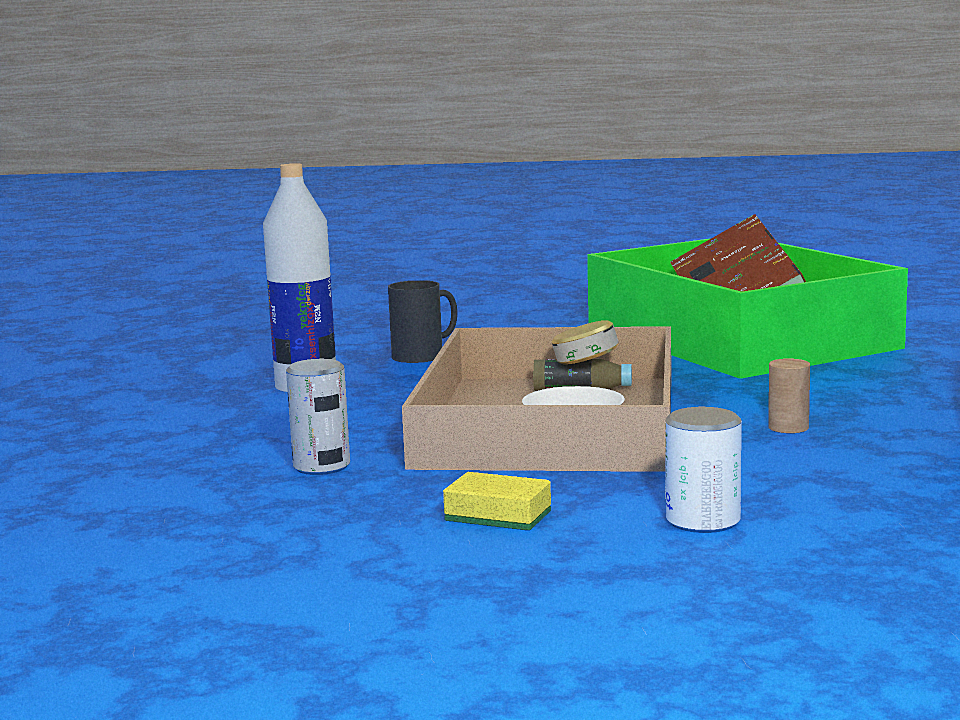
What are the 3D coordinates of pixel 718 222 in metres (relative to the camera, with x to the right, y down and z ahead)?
(0.564, -0.325, 3.309)

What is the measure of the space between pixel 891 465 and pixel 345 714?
30.18 inches

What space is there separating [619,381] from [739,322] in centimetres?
19.2

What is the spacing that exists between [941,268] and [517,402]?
1175 mm

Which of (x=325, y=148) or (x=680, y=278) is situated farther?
(x=325, y=148)

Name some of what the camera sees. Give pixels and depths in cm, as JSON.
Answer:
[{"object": "mug", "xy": [417, 320], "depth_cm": 207.3}, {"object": "bottle", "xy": [580, 374], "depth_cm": 186.4}]

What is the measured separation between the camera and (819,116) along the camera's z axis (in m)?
4.646

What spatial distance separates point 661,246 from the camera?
2.302 meters

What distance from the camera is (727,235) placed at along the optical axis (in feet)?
7.187

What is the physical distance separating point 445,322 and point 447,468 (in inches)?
30.82

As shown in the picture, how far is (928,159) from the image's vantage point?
4.408 m

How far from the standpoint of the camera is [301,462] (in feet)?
5.223

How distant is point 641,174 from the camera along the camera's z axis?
430.6 cm

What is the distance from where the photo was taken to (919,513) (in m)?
1.404

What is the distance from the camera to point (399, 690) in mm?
1078

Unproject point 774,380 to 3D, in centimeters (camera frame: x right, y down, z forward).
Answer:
(35.2, 2.5, 167.4)

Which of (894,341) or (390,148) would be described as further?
(390,148)

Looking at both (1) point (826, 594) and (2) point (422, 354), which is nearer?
(1) point (826, 594)
